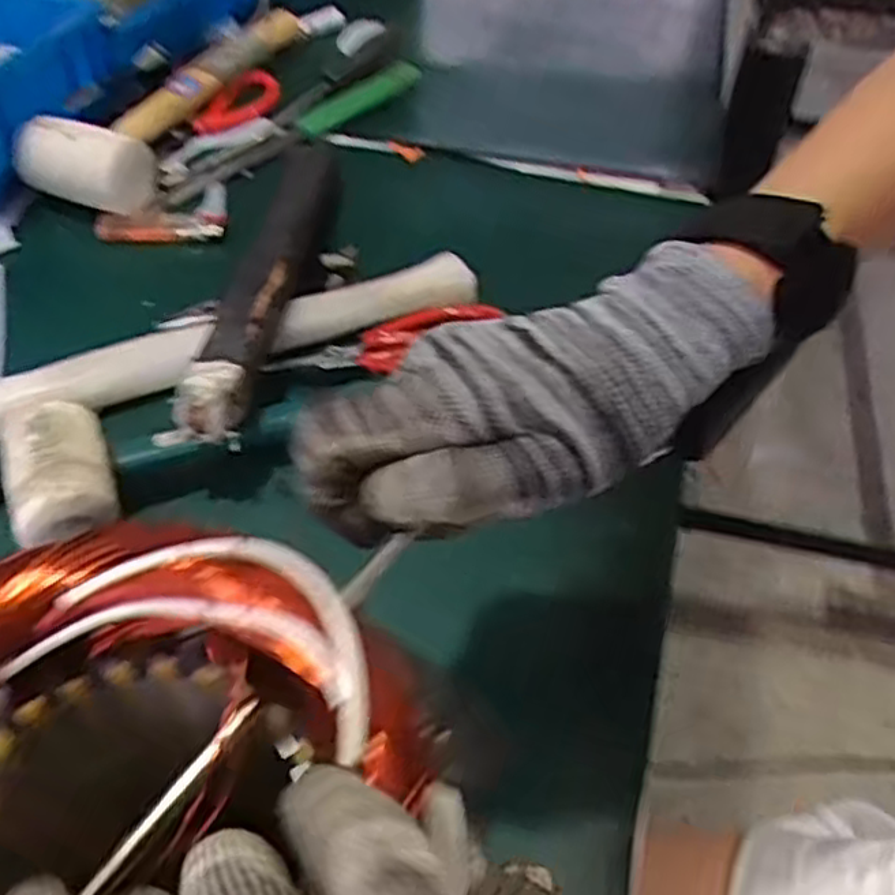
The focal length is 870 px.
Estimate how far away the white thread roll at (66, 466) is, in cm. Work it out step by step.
Edges: (41, 403), (68, 538)
Real size ≈ 6.7 cm
Size in the image = √((68 − 41)² + (538 − 403)²) = 138 px
Distance = focal length × real size ÷ size in the image = 870 × 6.7 ÷ 138 = 42.2 cm
